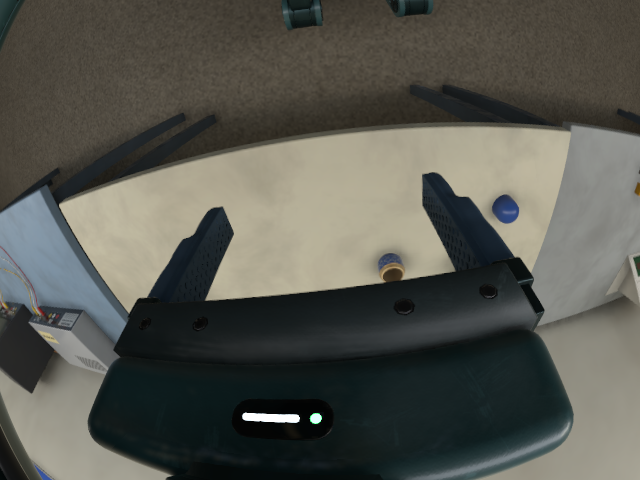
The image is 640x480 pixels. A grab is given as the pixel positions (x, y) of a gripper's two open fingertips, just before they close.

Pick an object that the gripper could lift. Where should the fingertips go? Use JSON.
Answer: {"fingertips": [[490, 220], [516, 193]]}

